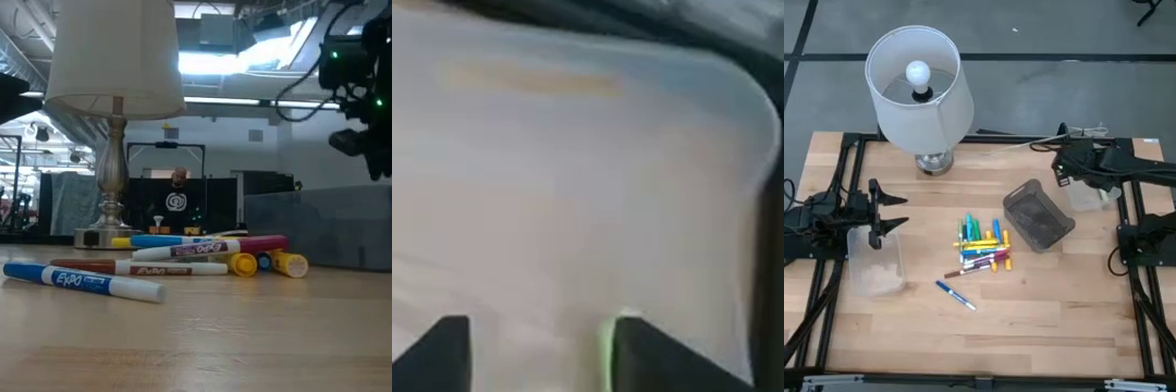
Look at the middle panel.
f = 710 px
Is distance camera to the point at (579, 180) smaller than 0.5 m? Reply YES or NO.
YES
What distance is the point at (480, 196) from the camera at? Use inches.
~10.0 in
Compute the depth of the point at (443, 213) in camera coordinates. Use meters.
~0.246 m
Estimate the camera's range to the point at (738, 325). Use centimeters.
~28.6 cm
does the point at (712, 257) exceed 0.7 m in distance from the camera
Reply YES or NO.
NO
